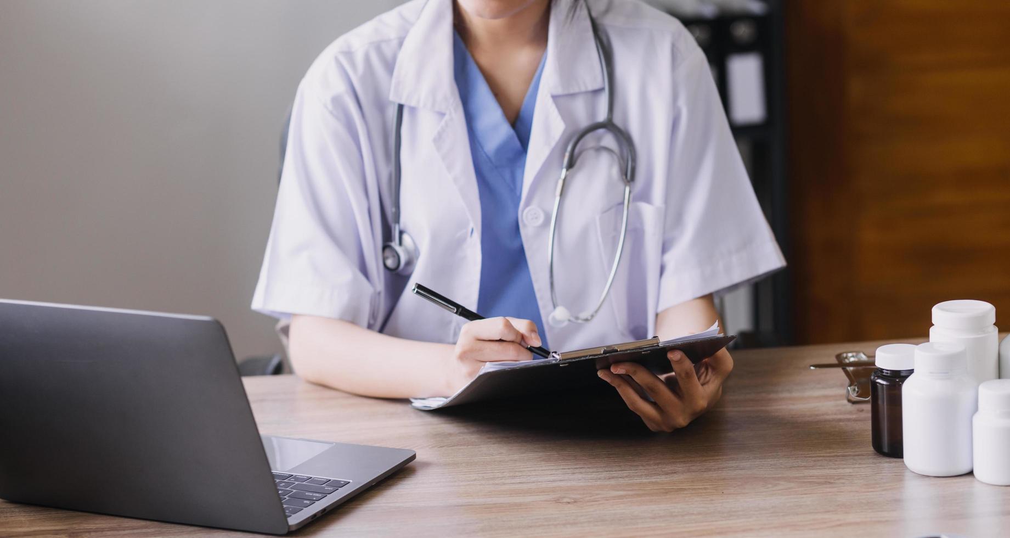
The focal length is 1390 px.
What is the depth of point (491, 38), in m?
1.55
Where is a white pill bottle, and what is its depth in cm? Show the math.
Position in the image: (938, 410)
Opposite edges: (936, 475), (941, 342)
Size in the image = √((941 − 936)² + (475 − 342)²) = 133 px
Real size ≈ 10.3 cm
Depth = focal length × real size / size in the image = 1390 × 10.3 / 133 = 107.6 cm
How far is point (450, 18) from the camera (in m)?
1.53
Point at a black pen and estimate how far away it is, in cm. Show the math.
Position in the image: (463, 313)
Opposite edges: (414, 286), (549, 356)
Size in the image = √((549 − 414)² + (356 − 286)²) = 152 px
Real size ≈ 13.6 cm
Depth = focal length × real size / size in the image = 1390 × 13.6 / 152 = 124.4 cm
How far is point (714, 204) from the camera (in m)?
1.49
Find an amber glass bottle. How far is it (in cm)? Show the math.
Position in the image: (889, 397)
Opposite edges: (882, 454), (895, 344)
Size in the image = √((895 − 882)² + (454 − 344)²) = 111 px
Real size ≈ 9.0 cm
Depth = focal length × real size / size in the image = 1390 × 9.0 / 111 = 112.7 cm
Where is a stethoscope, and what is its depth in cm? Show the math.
Position in the image: (624, 146)
Opposite edges: (391, 270), (633, 146)
Size in the image = √((633 − 391)² + (270 − 146)²) = 272 px
Real size ≈ 29.3 cm
Depth = focal length × real size / size in the image = 1390 × 29.3 / 272 = 149.7 cm
